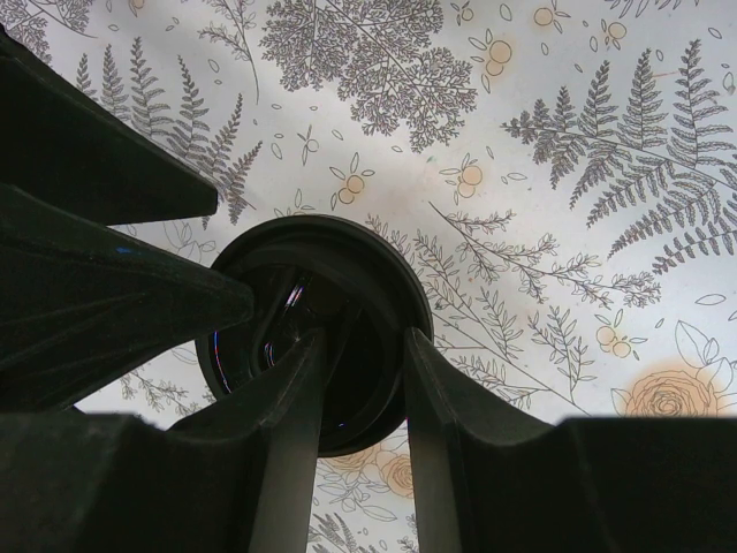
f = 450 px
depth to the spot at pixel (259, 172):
9.9 inches
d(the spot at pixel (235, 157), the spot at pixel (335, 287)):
5.8 inches
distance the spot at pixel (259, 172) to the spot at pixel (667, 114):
8.1 inches
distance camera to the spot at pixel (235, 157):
10.0 inches
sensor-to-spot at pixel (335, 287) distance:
5.7 inches
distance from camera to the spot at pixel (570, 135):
8.6 inches
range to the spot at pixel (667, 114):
8.2 inches
